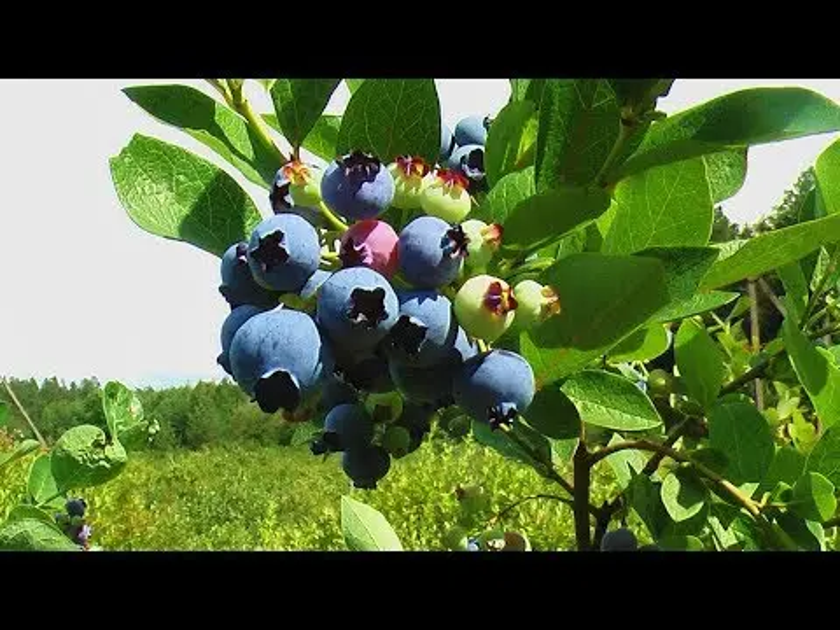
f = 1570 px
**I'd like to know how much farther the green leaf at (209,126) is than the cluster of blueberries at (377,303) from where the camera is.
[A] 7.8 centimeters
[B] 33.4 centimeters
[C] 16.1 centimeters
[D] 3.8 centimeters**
[D] 3.8 centimeters

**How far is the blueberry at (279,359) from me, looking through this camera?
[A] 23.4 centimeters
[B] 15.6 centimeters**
[A] 23.4 centimeters

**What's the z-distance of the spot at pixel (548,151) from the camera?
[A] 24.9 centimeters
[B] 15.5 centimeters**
[A] 24.9 centimeters

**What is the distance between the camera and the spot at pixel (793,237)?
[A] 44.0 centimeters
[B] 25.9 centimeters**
[B] 25.9 centimeters

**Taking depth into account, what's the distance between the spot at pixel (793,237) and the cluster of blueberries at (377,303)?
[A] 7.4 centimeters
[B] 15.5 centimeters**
[A] 7.4 centimeters

